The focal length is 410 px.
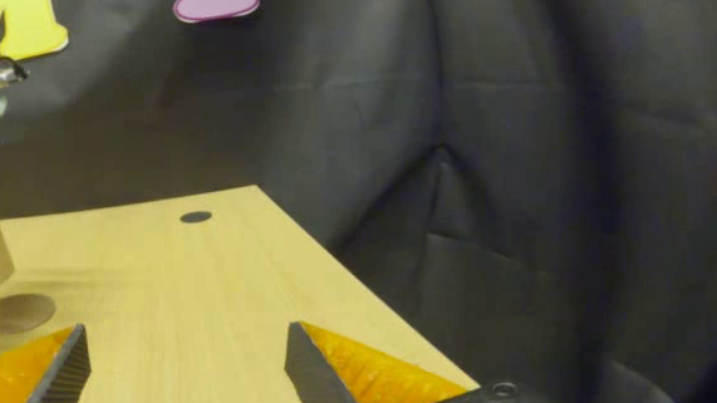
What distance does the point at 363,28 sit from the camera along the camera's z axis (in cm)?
70.5

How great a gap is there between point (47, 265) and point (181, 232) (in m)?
0.20

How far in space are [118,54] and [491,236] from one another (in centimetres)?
80.4

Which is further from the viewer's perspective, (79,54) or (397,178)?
(397,178)

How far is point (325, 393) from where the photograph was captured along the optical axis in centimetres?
11.4

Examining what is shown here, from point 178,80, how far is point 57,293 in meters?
0.47

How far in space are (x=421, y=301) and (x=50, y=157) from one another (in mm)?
892

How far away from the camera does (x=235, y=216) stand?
609 mm

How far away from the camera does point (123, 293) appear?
374mm

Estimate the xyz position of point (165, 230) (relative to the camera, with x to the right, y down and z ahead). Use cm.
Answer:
(-28.7, 5.5, 55.8)

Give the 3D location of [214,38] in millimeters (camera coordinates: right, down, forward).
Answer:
(-239, -329, 626)

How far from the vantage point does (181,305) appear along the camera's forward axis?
14.23 inches

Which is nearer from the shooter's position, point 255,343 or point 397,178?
point 255,343

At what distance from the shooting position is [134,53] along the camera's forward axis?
580 millimetres

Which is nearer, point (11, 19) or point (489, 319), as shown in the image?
point (11, 19)

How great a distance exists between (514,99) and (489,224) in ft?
0.86

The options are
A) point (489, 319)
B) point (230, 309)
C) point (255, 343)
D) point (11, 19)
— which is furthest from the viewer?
point (489, 319)

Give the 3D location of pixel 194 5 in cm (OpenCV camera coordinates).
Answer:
(-26.1, -38.9, 58.2)

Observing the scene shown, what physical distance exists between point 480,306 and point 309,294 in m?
0.56

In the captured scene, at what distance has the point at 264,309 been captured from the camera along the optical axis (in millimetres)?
365

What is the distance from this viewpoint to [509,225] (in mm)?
740

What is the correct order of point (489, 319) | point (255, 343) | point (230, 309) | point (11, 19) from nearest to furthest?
point (255, 343)
point (230, 309)
point (11, 19)
point (489, 319)

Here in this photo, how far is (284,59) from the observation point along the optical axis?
68.8cm
